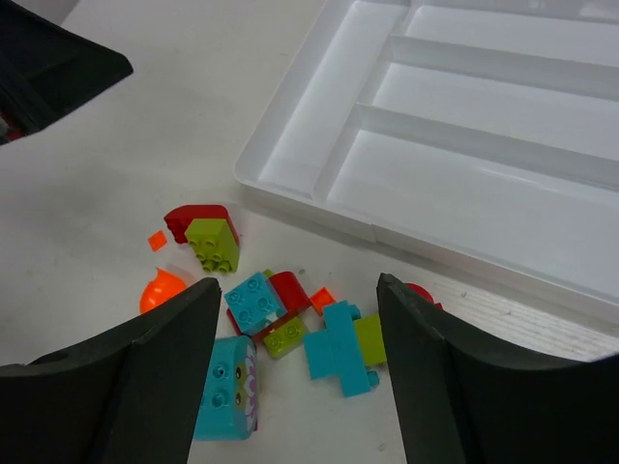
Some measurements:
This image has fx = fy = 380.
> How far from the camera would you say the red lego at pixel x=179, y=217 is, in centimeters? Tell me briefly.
The distance from the camera to the red lego at pixel x=179, y=217 is 33.4 centimeters.
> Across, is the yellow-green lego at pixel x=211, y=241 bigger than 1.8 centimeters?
yes
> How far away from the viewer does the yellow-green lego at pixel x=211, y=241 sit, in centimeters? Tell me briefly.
The yellow-green lego at pixel x=211, y=241 has a depth from the camera of 31.0 centimeters.
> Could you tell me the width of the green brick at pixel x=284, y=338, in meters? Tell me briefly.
Width-wise, the green brick at pixel x=284, y=338 comes in at 0.019 meters.
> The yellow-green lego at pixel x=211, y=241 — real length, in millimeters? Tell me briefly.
The longest side of the yellow-green lego at pixel x=211, y=241 is approximately 53 millimeters.
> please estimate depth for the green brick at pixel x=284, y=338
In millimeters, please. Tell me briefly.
The z-distance from the camera to the green brick at pixel x=284, y=338 is 291 millimeters.
